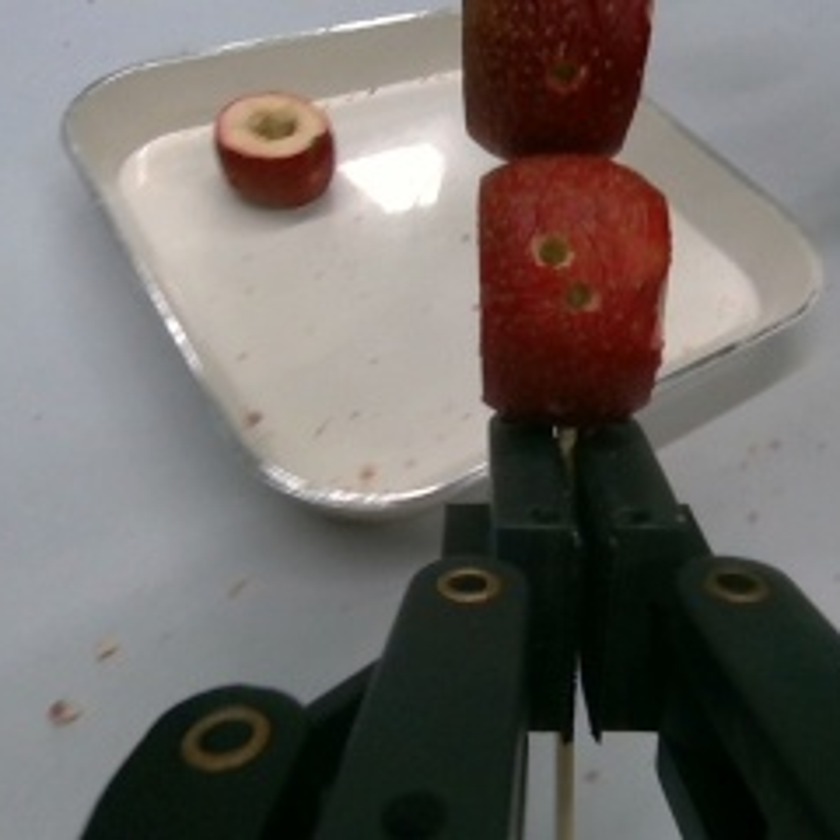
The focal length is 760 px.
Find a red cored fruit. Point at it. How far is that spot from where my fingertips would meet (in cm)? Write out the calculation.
Where the fingertips would meet: at (549, 463), depth ~ 11.2 cm
Red cored fruit: at (274, 138), depth ~ 19.3 cm
Ahead = object depth - fingertip depth = 19.3 - 11.2 = 8.1 cm
Right of the fingertips ~ -6.2 cm
Down from the fingertips ~ -7.8 cm
Straight-line distance = sqrt(ahead**2 + right**2 + down**2) = sqrt(8.1**2 + (-6.2)**2 + (-7.8)**2) = 12.8 cm
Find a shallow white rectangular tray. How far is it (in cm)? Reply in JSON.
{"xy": [316, 299], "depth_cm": 17.6}
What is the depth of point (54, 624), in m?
0.127
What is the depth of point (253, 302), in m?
0.173
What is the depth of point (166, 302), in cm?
15.2
